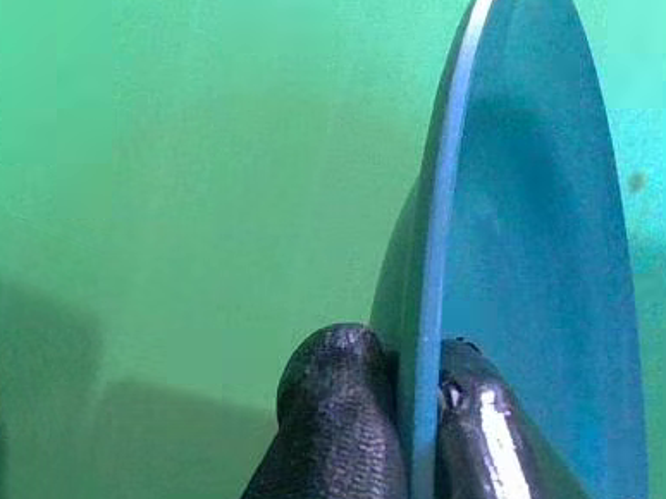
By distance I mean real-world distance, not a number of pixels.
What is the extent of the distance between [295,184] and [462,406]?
29.3 centimetres

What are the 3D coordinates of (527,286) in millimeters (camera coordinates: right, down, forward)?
(55, 11, 200)

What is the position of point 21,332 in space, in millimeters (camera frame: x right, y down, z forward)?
(-175, 47, 392)

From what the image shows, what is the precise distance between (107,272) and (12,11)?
14.2cm

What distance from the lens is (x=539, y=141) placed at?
0.625 ft

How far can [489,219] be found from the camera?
0.598ft

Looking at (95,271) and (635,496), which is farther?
(95,271)

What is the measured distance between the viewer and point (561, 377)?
216 millimetres

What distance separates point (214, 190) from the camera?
36.5 cm

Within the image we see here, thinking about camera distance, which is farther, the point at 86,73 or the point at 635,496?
the point at 86,73

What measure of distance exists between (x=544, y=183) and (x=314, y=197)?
17.3 cm

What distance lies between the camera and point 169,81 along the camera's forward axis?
362 millimetres

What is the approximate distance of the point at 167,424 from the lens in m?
0.386

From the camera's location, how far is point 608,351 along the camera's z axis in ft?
0.740

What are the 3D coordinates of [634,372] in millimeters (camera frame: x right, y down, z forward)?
(100, 41, 230)

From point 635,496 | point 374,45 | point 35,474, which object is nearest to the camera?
point 635,496

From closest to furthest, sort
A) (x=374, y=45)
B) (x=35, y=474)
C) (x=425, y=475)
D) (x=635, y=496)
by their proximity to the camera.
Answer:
(x=425, y=475) < (x=635, y=496) < (x=374, y=45) < (x=35, y=474)

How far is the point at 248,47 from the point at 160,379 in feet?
0.595

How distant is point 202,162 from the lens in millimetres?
364

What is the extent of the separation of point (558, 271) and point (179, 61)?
0.231 metres

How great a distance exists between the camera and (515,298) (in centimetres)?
19.5

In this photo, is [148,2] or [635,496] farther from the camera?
[148,2]
